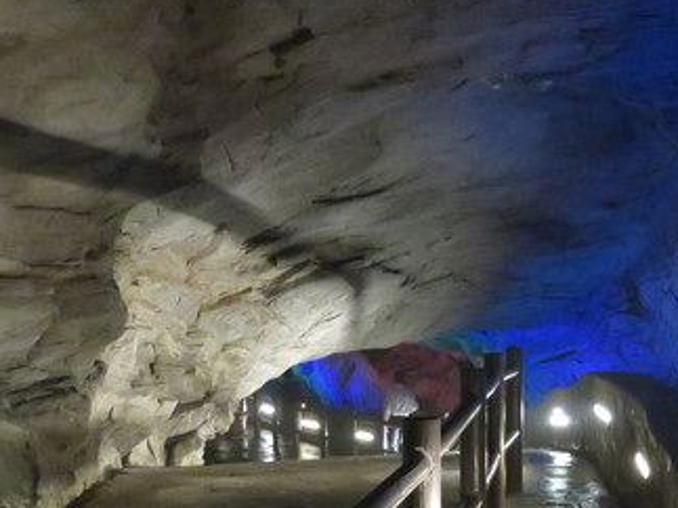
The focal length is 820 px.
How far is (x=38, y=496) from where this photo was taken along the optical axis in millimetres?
5656

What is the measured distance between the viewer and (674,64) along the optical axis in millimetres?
6927

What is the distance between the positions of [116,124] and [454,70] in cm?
256

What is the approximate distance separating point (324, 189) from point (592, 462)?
3604 mm

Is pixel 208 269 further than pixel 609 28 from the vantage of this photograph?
Yes

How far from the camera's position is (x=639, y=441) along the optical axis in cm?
558

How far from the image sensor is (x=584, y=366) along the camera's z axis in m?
15.5

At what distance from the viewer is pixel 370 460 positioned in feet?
25.9

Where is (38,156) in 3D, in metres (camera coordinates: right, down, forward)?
(-1.57, -0.50, 5.05)

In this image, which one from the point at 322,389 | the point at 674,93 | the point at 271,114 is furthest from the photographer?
the point at 322,389

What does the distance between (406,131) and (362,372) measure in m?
14.2

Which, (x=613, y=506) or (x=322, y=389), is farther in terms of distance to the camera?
(x=322, y=389)

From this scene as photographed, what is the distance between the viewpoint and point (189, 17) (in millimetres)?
4995

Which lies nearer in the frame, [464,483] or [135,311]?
[464,483]

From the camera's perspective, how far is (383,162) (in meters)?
7.66

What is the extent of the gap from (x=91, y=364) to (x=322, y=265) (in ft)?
11.6

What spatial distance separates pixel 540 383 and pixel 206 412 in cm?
881

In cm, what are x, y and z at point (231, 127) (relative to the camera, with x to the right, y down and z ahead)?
(-67, -83, 603)

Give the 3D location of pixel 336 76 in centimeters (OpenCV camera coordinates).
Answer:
(3, -120, 603)

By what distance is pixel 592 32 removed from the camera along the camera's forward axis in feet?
20.8

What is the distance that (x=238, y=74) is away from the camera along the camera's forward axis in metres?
5.57

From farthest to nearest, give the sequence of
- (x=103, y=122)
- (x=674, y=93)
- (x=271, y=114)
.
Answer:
1. (x=674, y=93)
2. (x=271, y=114)
3. (x=103, y=122)

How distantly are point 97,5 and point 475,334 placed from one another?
1242cm
